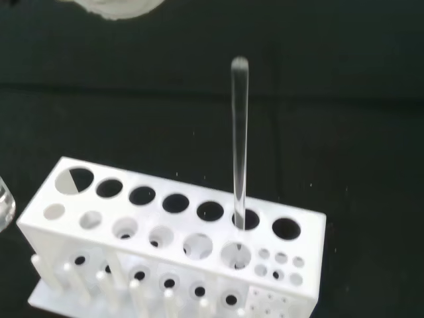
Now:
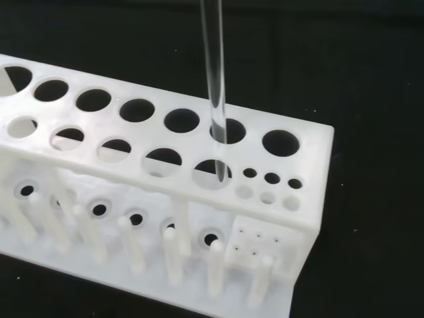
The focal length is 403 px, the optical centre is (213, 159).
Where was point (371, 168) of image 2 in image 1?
[359, 235]
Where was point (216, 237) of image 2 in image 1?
[235, 298]
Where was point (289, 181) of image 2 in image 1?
[293, 261]
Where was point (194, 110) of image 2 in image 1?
[219, 202]
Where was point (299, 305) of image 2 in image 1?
out of view
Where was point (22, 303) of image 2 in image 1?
out of view
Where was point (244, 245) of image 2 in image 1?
[259, 306]
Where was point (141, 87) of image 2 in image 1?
[177, 182]
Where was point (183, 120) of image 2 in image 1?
hidden
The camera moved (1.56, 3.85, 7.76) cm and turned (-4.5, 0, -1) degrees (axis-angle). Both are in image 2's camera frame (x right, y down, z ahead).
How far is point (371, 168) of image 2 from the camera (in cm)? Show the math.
Match in image 1: (359, 235)
Lens distortion: small
Corrected for the turn = (359, 235) rotated by (4.5, 0, 1) degrees = (356, 205)
Shift in y = 205 - 168 = 37 px
Pixels from centre = 205 - 159 = 46 px
Depth = (focal length * move down - pixels from centre * move ahead) / shift = (403 * 3.85 - 46 * 7.76) / 37 = (1551.55 - 356.96) / 37 = 1194.59 / 37 = 32.3 cm
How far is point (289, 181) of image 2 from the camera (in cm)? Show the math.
Match in image 1: (293, 261)
Lens distortion: small
Corrected for the turn = (293, 261) rotated by (4.5, 0, 1) degrees = (290, 229)
Shift in y = 229 - 181 = 48 px
Pixels from centre = 229 - 159 = 70 px
Depth = (focal length * move down - pixels from centre * move ahead) / shift = (403 * 3.85 - 70 * 7.76) / 48 = (1551.55 - 543.2) / 48 = 1008.35 / 48 = 21.0 cm
